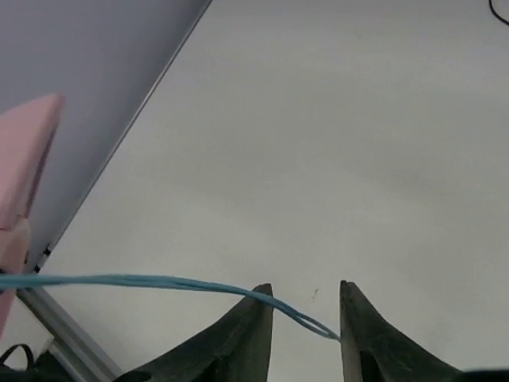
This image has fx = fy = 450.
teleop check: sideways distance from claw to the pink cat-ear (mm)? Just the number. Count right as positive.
-87
